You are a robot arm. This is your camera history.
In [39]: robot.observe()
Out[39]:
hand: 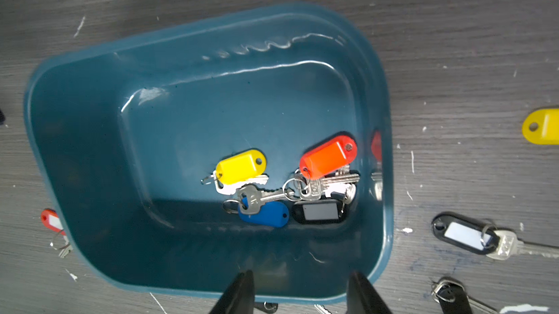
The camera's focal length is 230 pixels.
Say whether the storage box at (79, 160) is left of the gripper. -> yep
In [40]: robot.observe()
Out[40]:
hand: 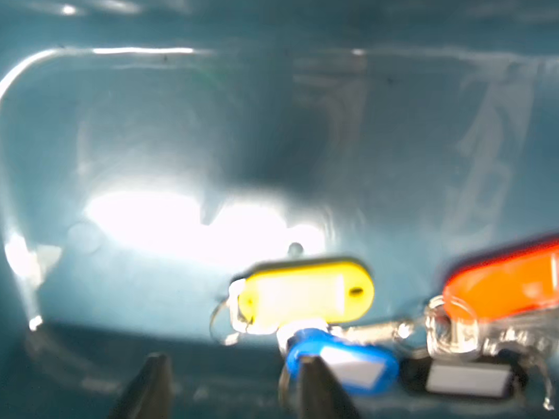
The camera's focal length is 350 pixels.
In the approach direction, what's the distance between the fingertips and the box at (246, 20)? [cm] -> 4.6 cm
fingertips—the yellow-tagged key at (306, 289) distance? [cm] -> 4.3 cm
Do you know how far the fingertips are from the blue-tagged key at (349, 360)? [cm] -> 6.4 cm
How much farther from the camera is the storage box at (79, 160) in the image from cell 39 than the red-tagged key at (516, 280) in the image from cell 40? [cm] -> 4.9 cm
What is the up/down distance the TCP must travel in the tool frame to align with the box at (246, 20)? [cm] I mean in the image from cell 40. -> up: 7.9 cm
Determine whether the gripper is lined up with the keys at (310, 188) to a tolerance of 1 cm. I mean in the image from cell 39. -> nope
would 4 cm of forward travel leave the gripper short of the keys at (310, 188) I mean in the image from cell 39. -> yep
